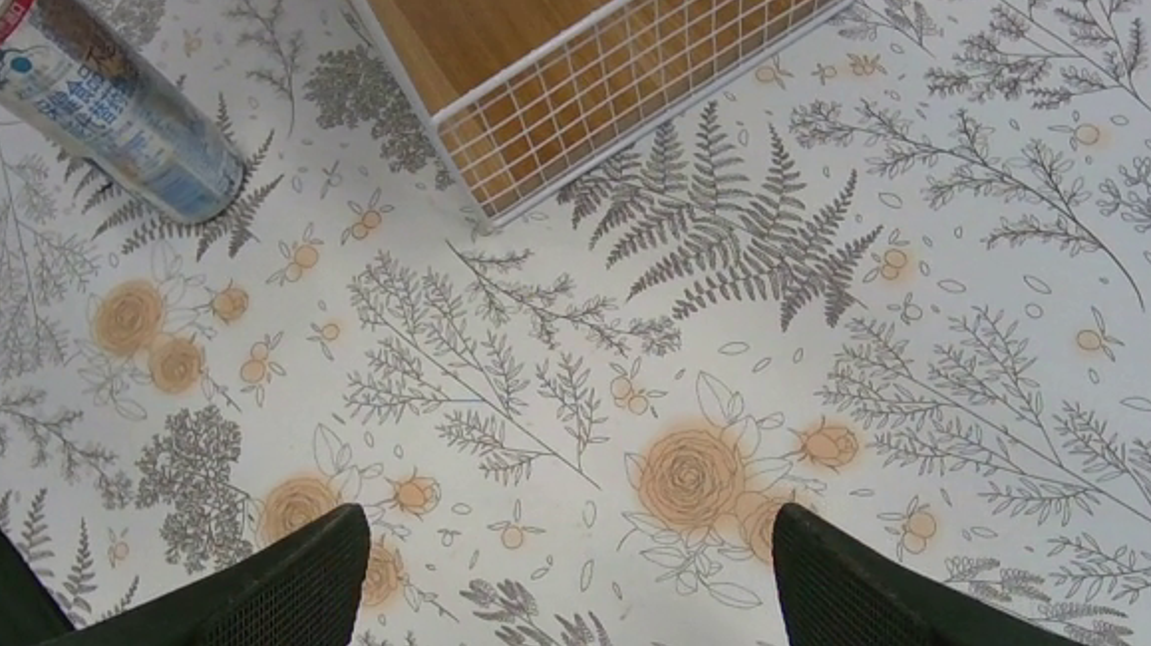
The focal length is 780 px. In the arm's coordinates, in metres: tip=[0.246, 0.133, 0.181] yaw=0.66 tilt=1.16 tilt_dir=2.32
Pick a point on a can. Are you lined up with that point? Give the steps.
Can: at (20, 34)
Where the gripper would land if lowered straight down: (654, 583)
Gap right in the picture ≈ -0.208 m
Gap up in the picture ≈ 0.183 m
Picture right, in the arm's axes = (cos(yaw), sin(yaw)) = (cos(0.66), sin(0.66)) = (0.790, 0.613)
Picture up, in the arm's axes = (-sin(yaw), cos(yaw)) = (-0.613, 0.790)
Move = gap right * picture right + gap up * picture up = -0.208 * (0.790, 0.613) + 0.183 * (-0.613, 0.790) = (-0.276, 0.017) m
New position = tip + move = (0.246, 0.133) + (-0.276, 0.017) = (-0.030, 0.150) m
Distance to move = sqrt((-0.276)^2 + 0.017^2) = 0.277 m
Lined up (within 0.02 m)? 0.277 >= 0.02, so no
